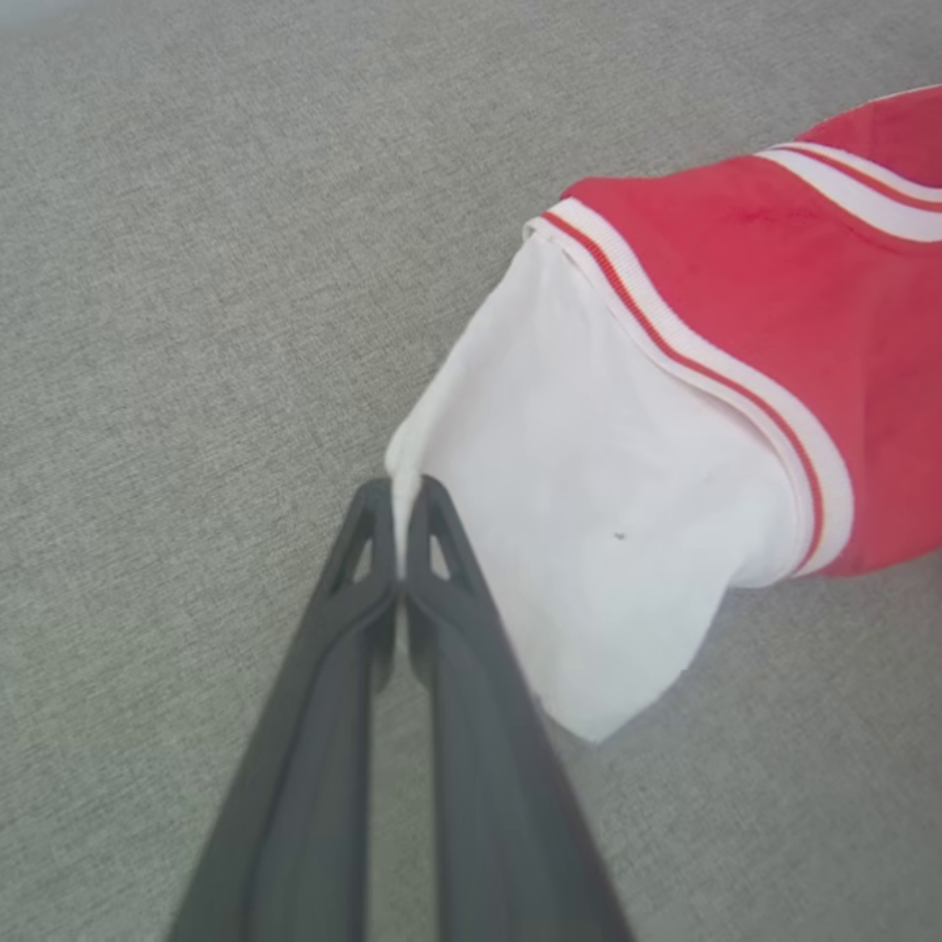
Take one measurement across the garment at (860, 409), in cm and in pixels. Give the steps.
Physical span ≈ 12.9 cm
Opposite edges: (743, 157), (926, 551)
Span in pixels = √((926 − 743)² + (551 − 157)²) = 434 px
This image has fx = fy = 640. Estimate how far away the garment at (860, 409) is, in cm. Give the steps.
Depth = focal length × physical span / span in pixels = 640 × 12.9 / 434 = 19.0 cm
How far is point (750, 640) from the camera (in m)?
0.178
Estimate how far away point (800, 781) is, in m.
0.170
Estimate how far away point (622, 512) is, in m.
0.150
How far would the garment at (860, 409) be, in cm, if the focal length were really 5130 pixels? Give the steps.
Depth = focal length × physical span / span in pixels = 5130 × 12.9 / 434 = 152.5 cm
